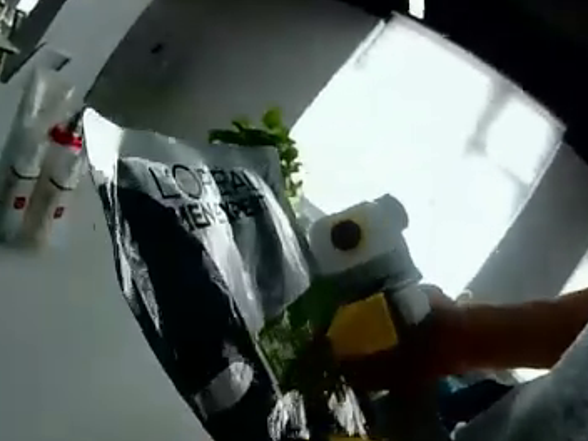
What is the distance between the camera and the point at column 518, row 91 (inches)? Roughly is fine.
91

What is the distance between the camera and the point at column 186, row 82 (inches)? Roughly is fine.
116

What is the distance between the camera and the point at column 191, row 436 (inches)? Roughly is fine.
10

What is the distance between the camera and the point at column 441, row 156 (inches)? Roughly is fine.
97

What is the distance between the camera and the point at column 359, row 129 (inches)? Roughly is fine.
104

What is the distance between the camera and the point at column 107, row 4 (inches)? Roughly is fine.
84

